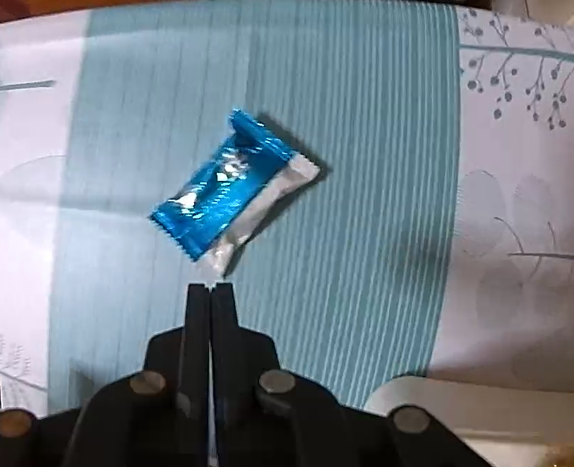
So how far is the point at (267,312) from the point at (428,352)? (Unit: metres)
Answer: roughly 0.094 m
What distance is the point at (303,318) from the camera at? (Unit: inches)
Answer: roughly 9.2 in
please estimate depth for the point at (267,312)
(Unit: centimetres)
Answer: roughly 23.7 cm
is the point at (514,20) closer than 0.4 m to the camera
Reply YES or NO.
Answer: YES
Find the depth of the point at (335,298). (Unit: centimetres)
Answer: roughly 23.3 cm
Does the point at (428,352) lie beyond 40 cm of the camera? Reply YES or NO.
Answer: NO
